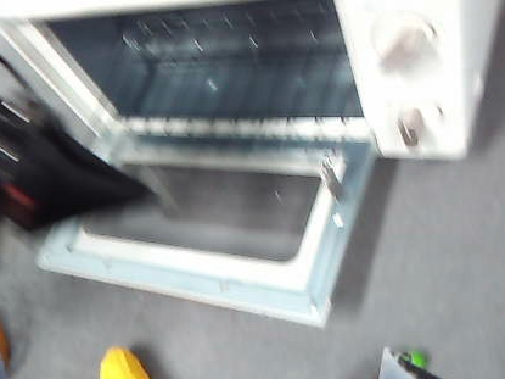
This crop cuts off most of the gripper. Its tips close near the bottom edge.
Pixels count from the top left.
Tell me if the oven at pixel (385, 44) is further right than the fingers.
Yep
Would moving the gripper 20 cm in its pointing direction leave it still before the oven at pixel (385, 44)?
Yep
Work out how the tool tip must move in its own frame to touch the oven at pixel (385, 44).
Right 11.5 cm, up 7.4 cm, forward 24.9 cm
